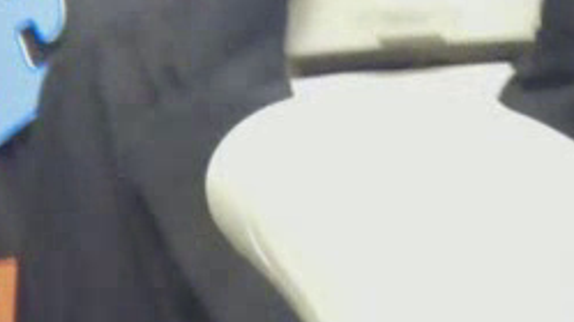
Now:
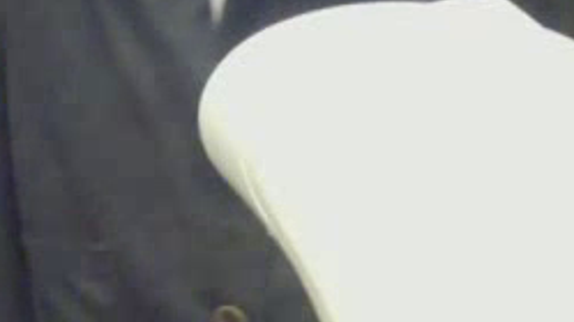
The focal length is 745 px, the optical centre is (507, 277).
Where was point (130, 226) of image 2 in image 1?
out of view
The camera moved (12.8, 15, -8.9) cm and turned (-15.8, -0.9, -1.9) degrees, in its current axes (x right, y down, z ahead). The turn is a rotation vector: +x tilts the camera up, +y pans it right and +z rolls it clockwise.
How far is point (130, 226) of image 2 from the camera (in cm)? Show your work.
In image 1: out of view, so can't triangulate
Depth by eye ~ 40.6 cm
